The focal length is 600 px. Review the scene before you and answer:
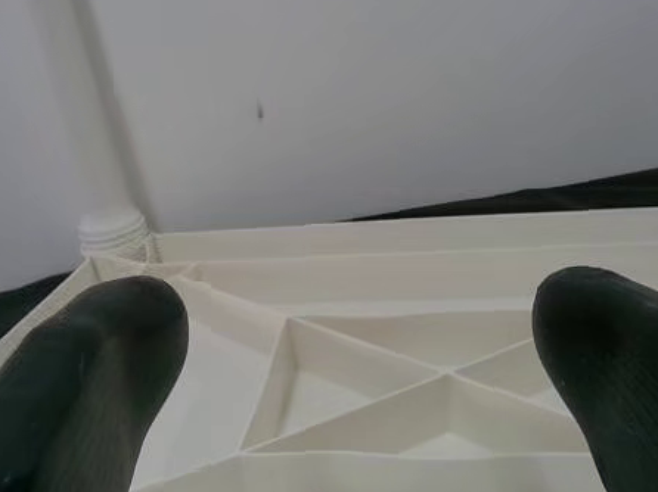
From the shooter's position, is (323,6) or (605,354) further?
(323,6)

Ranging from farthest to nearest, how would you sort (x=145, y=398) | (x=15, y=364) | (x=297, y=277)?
(x=297, y=277) > (x=145, y=398) > (x=15, y=364)

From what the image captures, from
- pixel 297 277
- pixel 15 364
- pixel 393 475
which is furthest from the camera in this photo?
pixel 297 277

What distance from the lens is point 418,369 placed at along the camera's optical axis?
0.976ft

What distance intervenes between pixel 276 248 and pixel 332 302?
2.73 inches

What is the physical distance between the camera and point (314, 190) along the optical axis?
20.82 inches

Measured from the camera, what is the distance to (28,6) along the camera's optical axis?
1.299 ft

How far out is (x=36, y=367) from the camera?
0.064 m

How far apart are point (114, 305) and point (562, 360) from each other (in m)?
0.069

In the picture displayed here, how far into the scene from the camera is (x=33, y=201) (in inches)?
18.20

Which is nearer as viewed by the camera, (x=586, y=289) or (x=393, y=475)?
(x=586, y=289)

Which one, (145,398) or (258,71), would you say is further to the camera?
(258,71)

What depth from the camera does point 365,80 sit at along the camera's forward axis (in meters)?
0.505

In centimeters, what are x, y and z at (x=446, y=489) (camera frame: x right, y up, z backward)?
(4.8, -10.0, -24.8)

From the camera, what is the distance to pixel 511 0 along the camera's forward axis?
50.3 cm

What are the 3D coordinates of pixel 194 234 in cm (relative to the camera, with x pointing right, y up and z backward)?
(-10.6, 0.9, -46.9)

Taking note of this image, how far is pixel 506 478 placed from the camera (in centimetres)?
24.6

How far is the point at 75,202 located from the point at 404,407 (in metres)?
0.310

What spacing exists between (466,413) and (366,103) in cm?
30.8

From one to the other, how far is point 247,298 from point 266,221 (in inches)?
4.90

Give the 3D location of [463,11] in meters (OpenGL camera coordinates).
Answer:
(0.110, 0.192, -0.499)

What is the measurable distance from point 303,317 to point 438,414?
0.098 m

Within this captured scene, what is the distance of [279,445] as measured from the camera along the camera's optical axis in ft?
0.849
